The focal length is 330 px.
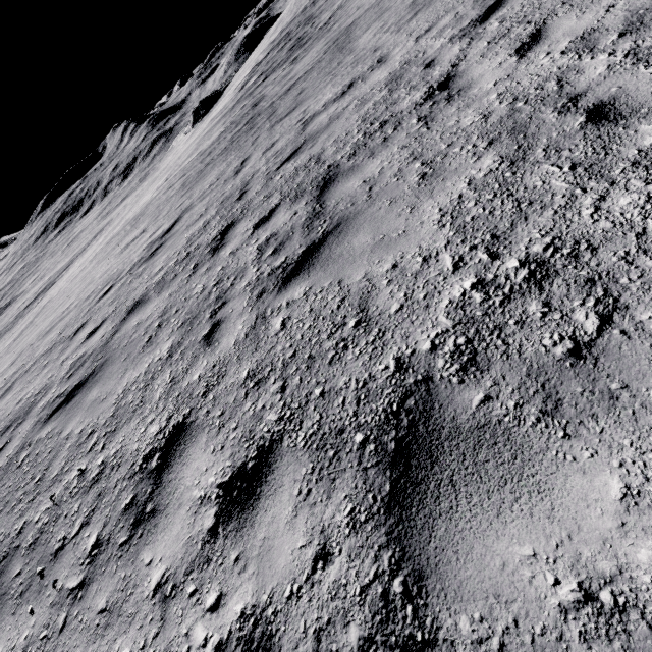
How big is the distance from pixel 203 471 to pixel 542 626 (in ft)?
7.04

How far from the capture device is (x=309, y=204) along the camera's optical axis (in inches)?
182

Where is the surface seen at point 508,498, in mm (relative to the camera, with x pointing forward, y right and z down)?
(1420, 796, 752)

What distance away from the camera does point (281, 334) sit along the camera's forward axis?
9.93 feet

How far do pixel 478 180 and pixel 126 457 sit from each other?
4.14 meters

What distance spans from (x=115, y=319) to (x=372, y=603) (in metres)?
6.35

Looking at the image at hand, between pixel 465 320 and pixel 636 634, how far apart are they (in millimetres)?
1470

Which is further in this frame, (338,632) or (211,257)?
(211,257)

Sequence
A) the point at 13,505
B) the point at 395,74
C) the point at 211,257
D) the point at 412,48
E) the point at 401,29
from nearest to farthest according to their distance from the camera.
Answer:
1. the point at 13,505
2. the point at 211,257
3. the point at 395,74
4. the point at 412,48
5. the point at 401,29

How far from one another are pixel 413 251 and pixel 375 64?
292 inches

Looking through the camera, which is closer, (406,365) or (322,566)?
(322,566)

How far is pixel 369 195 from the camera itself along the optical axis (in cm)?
385

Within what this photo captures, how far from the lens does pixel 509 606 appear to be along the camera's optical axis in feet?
4.00

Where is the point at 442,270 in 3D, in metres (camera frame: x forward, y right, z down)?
(2.47, 0.88, -0.42)

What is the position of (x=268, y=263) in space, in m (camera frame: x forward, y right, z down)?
(4.12, -0.73, -0.79)

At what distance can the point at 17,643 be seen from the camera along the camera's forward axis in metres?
2.36

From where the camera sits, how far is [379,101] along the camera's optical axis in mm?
5848

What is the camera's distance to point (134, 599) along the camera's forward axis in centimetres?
208

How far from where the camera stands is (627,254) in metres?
1.82

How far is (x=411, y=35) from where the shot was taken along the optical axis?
7523mm

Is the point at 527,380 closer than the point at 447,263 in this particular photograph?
Yes

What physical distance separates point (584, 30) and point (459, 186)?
2.52 meters

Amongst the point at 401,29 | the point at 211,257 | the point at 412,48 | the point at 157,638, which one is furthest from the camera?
the point at 401,29
